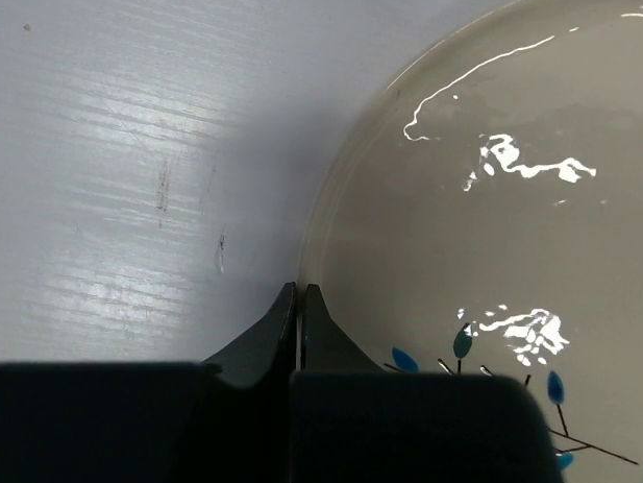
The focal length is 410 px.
| camera depth of the surface at column 206, row 92 | 0.137 meters |
| camera depth of the surface at column 622, row 330 | 0.156 meters |
| camera depth of the surface at column 421, row 303 | 0.151 meters |
| camera depth of the surface at column 78, row 58 | 0.129 meters |
| camera depth of the surface at column 632, row 269 | 0.151 meters |
| camera depth of the surface at column 500, row 208 | 0.145 meters |
